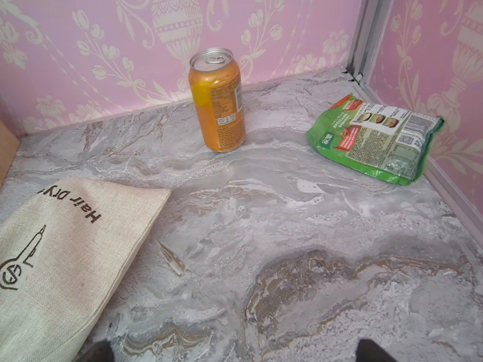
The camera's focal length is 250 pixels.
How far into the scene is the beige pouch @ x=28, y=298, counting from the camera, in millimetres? Roughly 199 millimetres.
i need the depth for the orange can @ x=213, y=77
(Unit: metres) Roughly 0.289 metres from the viewpoint.
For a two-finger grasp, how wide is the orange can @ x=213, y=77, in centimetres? It's about 6.0 centimetres across.
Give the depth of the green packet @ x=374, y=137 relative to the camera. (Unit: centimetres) It's 32.4 centimetres away.
